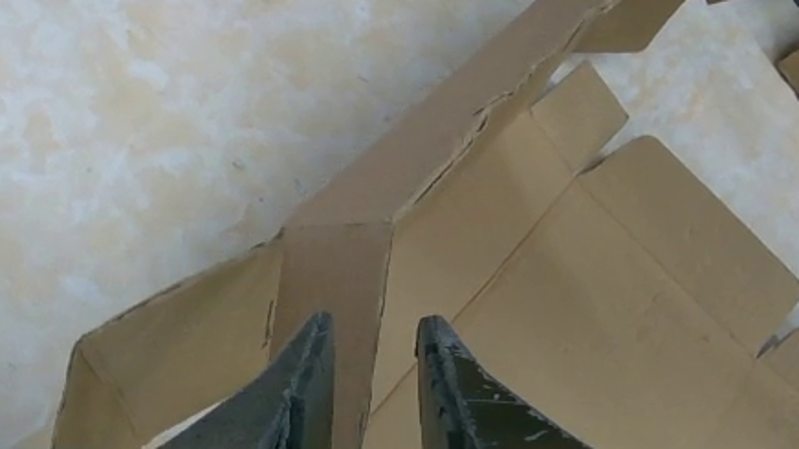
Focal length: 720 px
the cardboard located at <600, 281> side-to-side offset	Right 14.2 centimeters
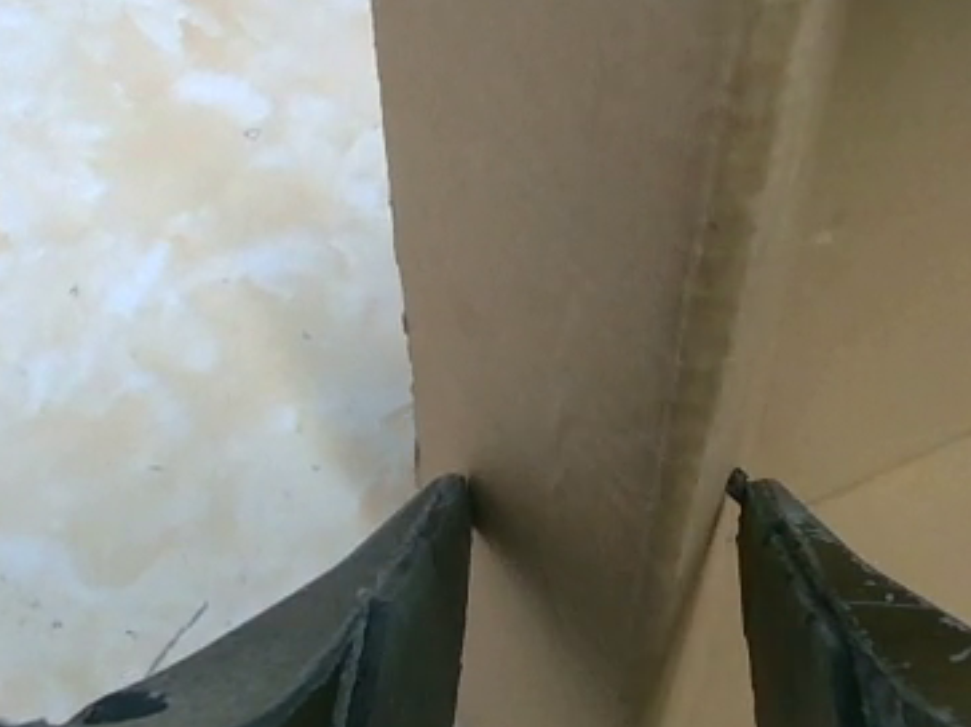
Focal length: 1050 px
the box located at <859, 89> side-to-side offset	Right 3.9 centimeters
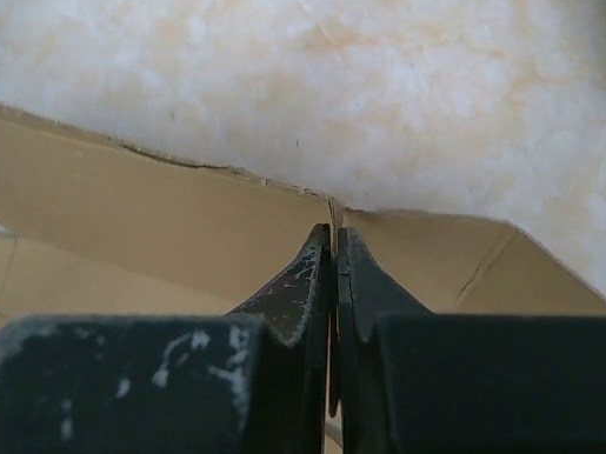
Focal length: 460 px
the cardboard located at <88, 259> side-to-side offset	Left 19.3 centimeters
